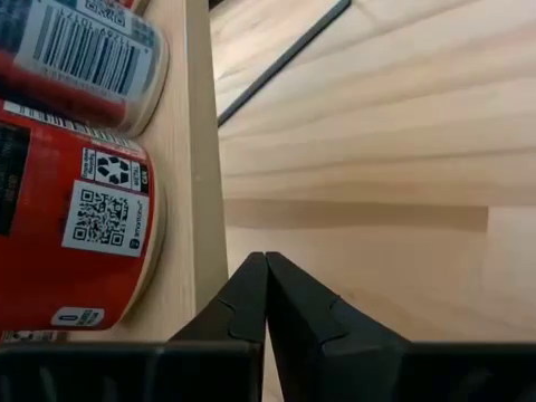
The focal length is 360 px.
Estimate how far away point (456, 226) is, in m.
0.183
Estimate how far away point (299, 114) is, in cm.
29.5
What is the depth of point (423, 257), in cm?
19.3
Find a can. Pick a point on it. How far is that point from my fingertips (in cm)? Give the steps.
Where the fingertips would meet: pixel (267, 265), depth ≈ 10.9 cm
Can: pixel (20, 195), depth ≈ 8.8 cm
Ahead = object depth - fingertip depth = 8.8 - 10.9 = -2.1 cm
Right of the fingertips ≈ -6.2 cm
Down from the fingertips ≈ -2.0 cm
Distance = √(ahead² + right² + down²) = √((-2.1)² + (-6.2)² + (-2.0)²) = 6.8 cm
